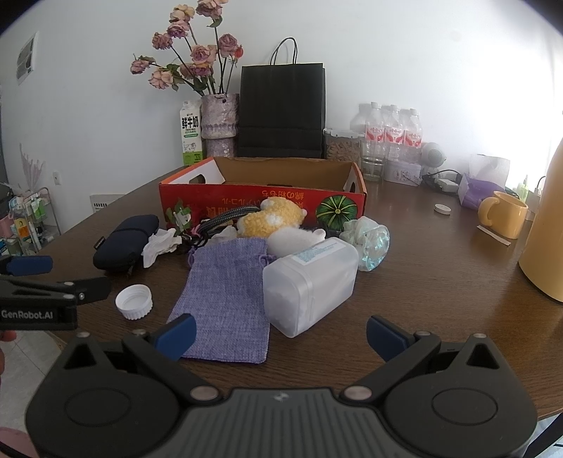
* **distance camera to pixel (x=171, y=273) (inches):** 12.1
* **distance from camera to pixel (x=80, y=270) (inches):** 12.1
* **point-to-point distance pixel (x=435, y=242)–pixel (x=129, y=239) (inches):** 18.7
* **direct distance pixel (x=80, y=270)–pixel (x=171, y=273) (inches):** 6.6
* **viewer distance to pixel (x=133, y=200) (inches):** 21.6
